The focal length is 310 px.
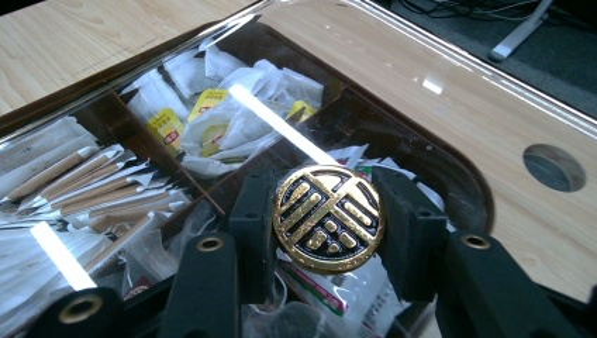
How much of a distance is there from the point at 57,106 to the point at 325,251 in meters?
0.22

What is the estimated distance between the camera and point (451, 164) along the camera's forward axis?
7.57 inches

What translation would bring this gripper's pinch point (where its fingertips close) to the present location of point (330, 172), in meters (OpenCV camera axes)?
(0.001, -0.005, -0.017)

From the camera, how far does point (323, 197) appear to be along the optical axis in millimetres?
92

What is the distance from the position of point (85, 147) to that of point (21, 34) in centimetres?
24.4

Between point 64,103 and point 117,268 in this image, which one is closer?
point 117,268

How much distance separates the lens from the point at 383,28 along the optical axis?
0.36 meters

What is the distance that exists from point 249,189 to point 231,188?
0.10m

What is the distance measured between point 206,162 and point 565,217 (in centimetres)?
27.1

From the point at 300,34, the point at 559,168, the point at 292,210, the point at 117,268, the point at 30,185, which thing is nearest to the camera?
the point at 292,210

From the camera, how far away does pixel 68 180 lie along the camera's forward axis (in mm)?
196

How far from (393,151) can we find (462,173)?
0.165 feet

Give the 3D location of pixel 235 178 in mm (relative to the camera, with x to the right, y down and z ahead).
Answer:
(-38, 6, 188)

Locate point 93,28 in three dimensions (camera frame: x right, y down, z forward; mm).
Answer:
(-233, -160, 346)

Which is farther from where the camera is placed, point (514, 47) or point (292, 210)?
point (514, 47)

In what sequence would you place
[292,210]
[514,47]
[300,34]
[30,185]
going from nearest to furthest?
[292,210], [30,185], [300,34], [514,47]

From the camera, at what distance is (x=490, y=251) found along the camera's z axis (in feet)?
0.21

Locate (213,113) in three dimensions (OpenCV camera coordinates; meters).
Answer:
(-0.057, -0.037, 0.205)

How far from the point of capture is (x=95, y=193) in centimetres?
18.4

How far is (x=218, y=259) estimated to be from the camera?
62 millimetres

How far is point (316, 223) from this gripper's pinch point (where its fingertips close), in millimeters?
26

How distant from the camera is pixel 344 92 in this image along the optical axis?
0.737 feet

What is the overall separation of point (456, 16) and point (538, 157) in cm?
158.5

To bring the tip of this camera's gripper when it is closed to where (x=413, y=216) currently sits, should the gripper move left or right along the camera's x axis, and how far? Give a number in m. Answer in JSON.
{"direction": "right", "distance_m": 0.019}

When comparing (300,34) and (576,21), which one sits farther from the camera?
(576,21)

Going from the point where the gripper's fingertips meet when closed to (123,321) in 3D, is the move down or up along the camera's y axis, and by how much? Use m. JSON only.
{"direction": "down", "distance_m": 0.022}

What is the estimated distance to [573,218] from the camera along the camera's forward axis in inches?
9.22
